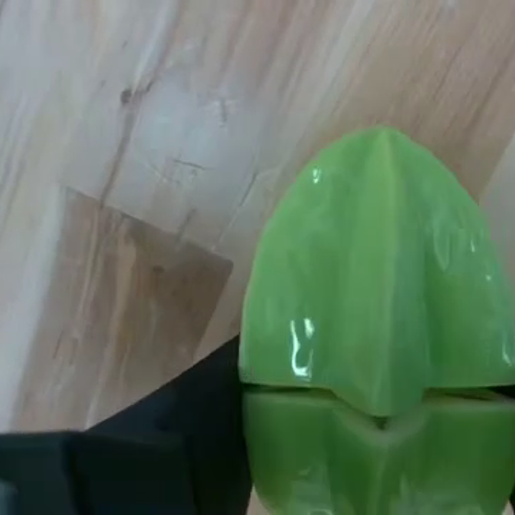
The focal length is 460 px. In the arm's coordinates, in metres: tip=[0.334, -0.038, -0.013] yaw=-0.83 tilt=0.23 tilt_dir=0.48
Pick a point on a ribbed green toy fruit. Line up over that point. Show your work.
Ribbed green toy fruit: pixel (381, 328)
Where the gripper would land: (366, 343)
Offset right in the image ≈ -0.003 m
Offset up in the image ≈ 0.014 m
Image right, in the arm's axes = (cos(yaw), sin(yaw)) = (cos(-0.83), sin(-0.83)) = (0.675, -0.738)
Image up, in the arm's axes = (-sin(yaw), cos(yaw)) = (0.738, 0.675)
Move = offset right * image right + offset up * image up = -0.003 * (0.675, -0.738) + 0.014 * (0.738, 0.675) = (0.008, 0.012) m
New position = tip + move = (0.334, -0.038) + (0.008, 0.012) = (0.342, -0.026) m
Length of the move = sqrt(0.008^2 + 0.012^2) = 0.014 m
Already lined up (within 0.02 m)? 0.014 < 0.02, so yes
